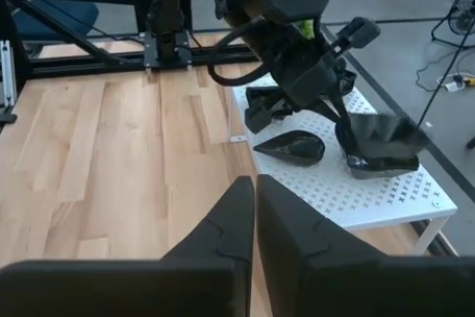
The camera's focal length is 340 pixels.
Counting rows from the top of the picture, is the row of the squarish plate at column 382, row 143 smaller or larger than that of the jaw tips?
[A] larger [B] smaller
B
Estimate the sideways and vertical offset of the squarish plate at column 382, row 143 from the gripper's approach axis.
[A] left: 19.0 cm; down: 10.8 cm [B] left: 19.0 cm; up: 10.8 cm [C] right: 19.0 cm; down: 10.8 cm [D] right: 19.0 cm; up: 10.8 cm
C
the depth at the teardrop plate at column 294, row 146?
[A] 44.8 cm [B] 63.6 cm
A
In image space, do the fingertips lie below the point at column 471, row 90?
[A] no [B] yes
B
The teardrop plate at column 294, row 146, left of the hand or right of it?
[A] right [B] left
A
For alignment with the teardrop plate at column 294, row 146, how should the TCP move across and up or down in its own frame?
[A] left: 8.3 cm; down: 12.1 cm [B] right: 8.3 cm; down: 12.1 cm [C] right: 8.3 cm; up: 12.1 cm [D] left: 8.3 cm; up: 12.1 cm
B
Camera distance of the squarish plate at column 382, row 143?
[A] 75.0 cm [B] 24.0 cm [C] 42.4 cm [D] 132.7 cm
C
